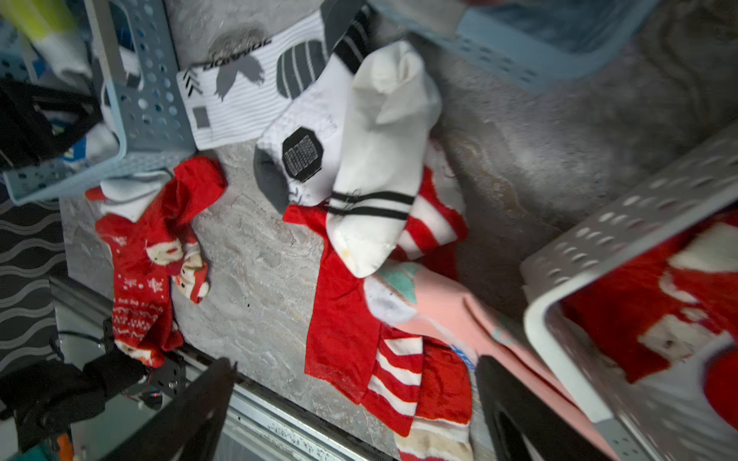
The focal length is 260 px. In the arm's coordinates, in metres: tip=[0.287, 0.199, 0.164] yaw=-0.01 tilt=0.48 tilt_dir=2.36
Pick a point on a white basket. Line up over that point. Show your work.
White basket: at (654, 418)
Spot straight below the gripper: (403, 289)
Error right in the image ≈ 0.177 m
Error up in the image ≈ -0.093 m
Image right, in the arm's axes = (cos(yaw), sin(yaw)) = (cos(-0.01), sin(-0.01)) = (1.000, -0.010)
Image up, in the arm's axes = (-sin(yaw), cos(yaw)) = (0.010, 1.000)
Move = error right * image right + error up * image up = 0.177 * (1.000, -0.010) + (-0.093) * (0.010, 1.000) = (0.176, -0.095) m
New position = tip + move = (0.287, 0.199) + (0.176, -0.095) = (0.463, 0.104) m
Length of the move = sqrt(0.176^2 + (-0.095)^2) = 0.200 m
Lined up to begin with (within 0.02 m)? 0.200 >= 0.02, so no
